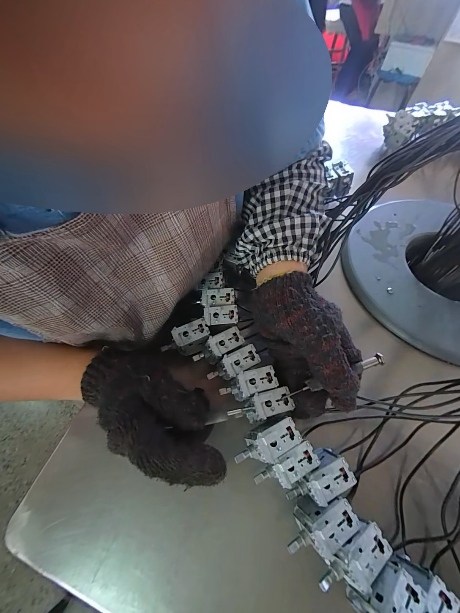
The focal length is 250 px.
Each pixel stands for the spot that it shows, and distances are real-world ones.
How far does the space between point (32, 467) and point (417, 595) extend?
1385mm

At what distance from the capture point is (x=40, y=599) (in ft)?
2.789

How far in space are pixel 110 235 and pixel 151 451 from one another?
0.156 metres

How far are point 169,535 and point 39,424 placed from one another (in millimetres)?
959

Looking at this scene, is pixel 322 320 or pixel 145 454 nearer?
pixel 145 454

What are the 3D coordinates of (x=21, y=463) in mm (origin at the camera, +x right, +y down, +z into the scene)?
(-874, 658, 1031)

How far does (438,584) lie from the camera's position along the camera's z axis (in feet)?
0.564

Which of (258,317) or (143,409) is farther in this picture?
(258,317)

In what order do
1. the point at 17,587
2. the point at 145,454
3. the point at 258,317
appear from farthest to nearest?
the point at 17,587 → the point at 258,317 → the point at 145,454

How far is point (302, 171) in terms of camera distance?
27.4cm

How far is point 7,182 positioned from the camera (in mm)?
132

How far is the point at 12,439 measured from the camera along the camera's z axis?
108.1 centimetres

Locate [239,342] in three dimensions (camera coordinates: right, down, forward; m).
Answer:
(0.010, 0.039, 0.266)

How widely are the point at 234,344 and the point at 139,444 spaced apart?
4.98 inches

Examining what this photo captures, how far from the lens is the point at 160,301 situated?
0.786ft

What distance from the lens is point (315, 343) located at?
21.1 cm

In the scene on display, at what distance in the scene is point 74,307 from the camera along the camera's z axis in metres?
0.196

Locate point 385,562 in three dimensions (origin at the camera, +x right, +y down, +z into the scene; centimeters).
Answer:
(11.4, 18.6, 17.9)

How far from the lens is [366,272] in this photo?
0.364 meters

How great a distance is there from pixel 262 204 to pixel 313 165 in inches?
3.14

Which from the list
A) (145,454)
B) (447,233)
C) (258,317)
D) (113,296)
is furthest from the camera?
(447,233)

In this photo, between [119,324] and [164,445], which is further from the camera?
[119,324]

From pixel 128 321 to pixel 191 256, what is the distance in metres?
0.088
